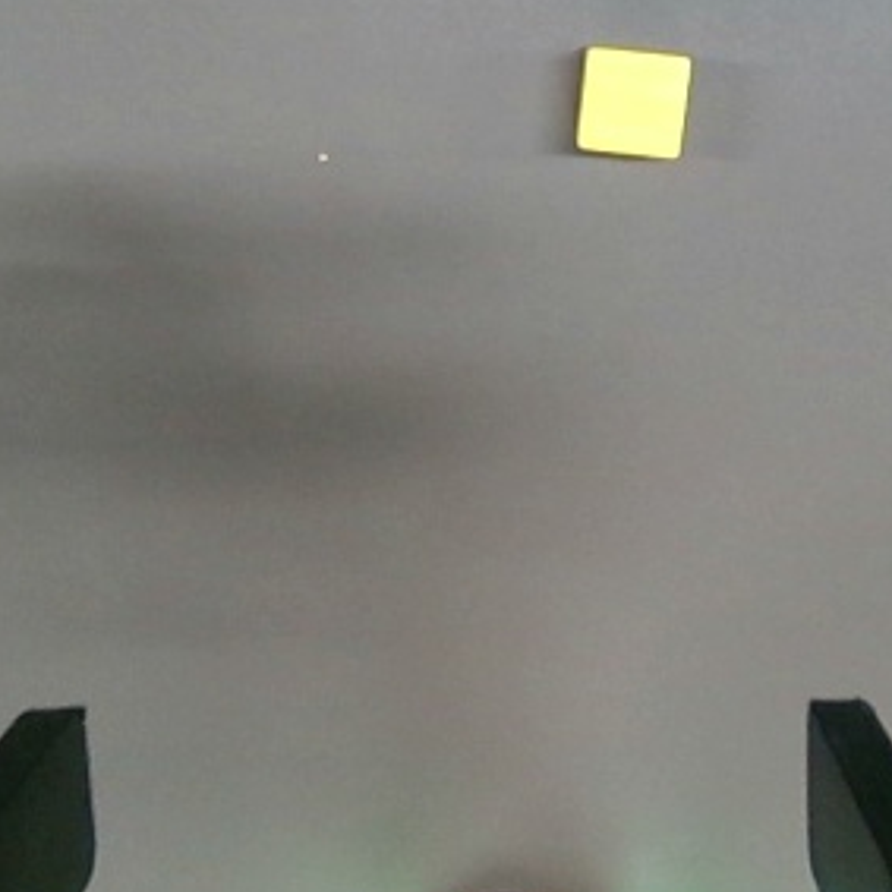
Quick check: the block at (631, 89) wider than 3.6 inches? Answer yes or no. No
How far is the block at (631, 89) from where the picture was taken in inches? 23.0 inches
